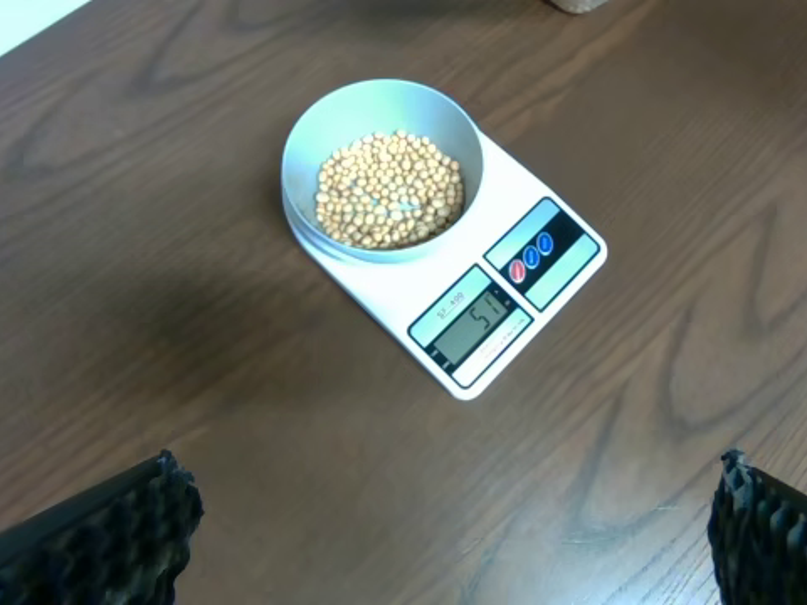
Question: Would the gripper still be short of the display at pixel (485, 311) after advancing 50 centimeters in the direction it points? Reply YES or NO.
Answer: NO

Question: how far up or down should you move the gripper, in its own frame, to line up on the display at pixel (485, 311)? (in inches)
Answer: Move the gripper 3.7 inches down.

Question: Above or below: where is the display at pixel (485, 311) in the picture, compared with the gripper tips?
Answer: In the picture, the display at pixel (485, 311) is above the gripper tips.

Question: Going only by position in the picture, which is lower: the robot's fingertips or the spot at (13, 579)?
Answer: In the picture, the spot at (13, 579) appears lower than the robot's fingertips.

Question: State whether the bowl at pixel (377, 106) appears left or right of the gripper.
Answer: Left, I think.

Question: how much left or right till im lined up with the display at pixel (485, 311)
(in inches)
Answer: Maybe 0.7 inches to the right.

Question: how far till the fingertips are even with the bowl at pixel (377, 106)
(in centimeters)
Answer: It's 31.0 centimeters.

